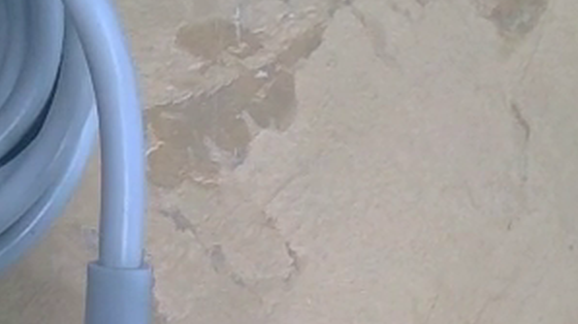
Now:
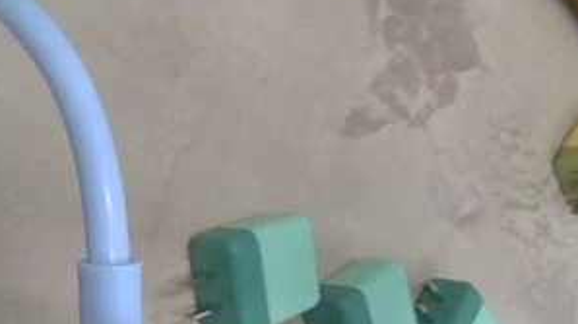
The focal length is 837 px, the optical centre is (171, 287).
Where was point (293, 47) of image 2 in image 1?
out of view
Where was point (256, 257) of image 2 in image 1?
out of view
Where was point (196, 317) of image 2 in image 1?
out of view
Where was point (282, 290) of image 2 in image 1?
out of view
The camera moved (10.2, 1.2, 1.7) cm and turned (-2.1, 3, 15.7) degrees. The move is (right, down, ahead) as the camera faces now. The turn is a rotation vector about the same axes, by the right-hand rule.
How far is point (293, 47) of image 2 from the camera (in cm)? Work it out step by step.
Match in image 1: out of view, so can't triangulate
Depth by eye ≈ 35.5 cm
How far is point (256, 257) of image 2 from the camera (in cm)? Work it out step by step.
Match in image 1: out of view, so can't triangulate
Depth by eye ≈ 31.6 cm
